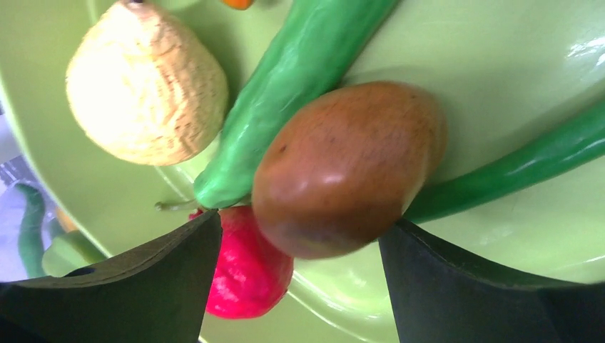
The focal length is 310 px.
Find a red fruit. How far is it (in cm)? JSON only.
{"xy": [250, 272], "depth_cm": 17.8}
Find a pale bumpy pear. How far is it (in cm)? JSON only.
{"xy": [147, 86], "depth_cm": 12.6}
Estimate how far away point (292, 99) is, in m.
0.13
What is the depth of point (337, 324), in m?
0.24
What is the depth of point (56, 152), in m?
0.19
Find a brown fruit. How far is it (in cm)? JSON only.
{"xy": [349, 164], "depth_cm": 10.4}
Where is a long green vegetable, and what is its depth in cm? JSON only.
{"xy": [300, 78], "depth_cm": 12.8}
